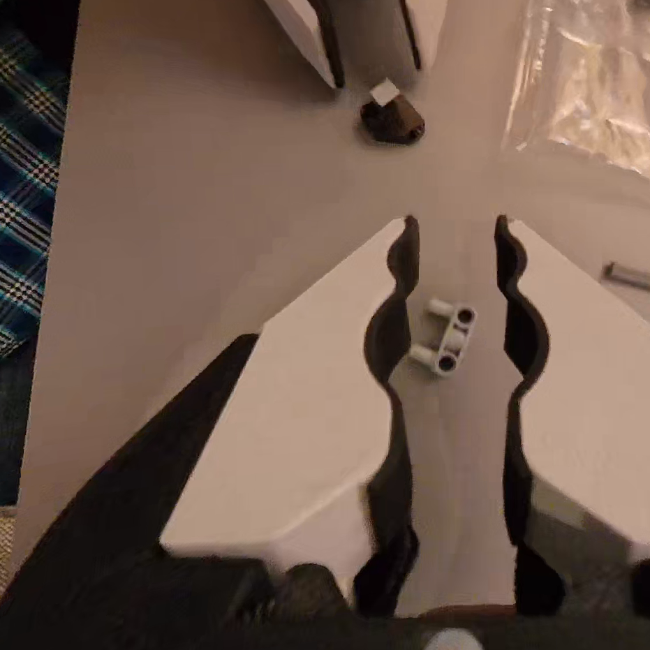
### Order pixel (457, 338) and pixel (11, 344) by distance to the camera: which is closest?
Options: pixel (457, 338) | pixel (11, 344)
pixel (457, 338)

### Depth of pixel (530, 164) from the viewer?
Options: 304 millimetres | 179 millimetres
179 millimetres

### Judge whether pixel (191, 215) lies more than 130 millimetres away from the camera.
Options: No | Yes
Yes

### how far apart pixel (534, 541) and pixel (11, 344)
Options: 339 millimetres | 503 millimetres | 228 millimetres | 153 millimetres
228 millimetres

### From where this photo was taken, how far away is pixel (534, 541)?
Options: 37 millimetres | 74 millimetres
74 millimetres

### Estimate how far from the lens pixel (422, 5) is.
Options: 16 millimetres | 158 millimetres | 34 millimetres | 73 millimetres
158 millimetres

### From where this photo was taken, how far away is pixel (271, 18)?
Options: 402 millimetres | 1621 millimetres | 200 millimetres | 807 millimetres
200 millimetres

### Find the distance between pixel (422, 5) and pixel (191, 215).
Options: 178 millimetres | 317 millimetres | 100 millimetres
100 millimetres

